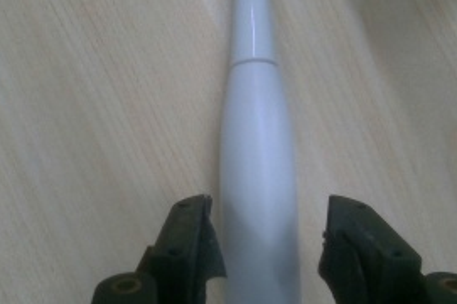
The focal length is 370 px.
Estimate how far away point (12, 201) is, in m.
0.126
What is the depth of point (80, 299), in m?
0.127
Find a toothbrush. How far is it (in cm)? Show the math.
Location: (257, 188)
Edge pixels: (221, 200), (295, 198)
Size in pixels = √((295 − 221)² + (200 − 198)²) = 74 px
Actual size ≈ 2.1 cm
Depth = focal length × actual size ÷ size in pixels = 370 × 2.1 ÷ 74 = 10.5 cm
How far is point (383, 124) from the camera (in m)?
0.139
